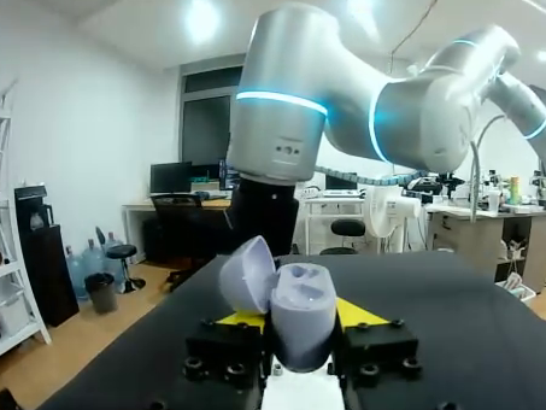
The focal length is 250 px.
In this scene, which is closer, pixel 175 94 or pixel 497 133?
pixel 497 133

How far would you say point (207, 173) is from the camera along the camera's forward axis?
3216 mm

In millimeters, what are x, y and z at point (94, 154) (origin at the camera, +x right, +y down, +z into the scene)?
(-1779, -481, 2019)

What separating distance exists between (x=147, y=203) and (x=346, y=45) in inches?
111.56

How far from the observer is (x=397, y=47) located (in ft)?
7.48

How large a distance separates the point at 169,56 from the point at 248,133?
10.482ft

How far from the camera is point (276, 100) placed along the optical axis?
0.703 ft

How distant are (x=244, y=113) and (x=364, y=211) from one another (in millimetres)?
1053

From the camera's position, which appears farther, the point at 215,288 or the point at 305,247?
the point at 305,247

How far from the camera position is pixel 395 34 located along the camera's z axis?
201.8 cm

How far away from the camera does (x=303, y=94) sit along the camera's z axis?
0.21 meters

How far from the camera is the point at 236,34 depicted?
228.5 cm

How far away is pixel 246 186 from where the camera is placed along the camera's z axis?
10.16 inches

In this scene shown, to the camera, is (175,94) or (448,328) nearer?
(448,328)

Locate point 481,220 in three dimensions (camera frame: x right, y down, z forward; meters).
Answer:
(1.208, 0.091, 1.112)

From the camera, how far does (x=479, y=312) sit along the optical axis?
28.5 centimetres

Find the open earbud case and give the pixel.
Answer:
(305,298)

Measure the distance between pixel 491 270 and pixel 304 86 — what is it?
1.67m
